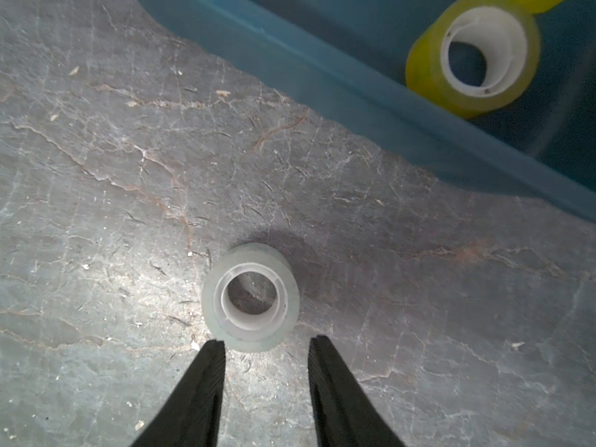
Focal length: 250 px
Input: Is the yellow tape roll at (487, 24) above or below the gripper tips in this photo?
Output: above
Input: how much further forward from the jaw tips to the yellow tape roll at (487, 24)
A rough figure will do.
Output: approximately 8 cm
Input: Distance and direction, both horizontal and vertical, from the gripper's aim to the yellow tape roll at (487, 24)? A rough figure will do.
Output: right by 10 cm and up by 11 cm
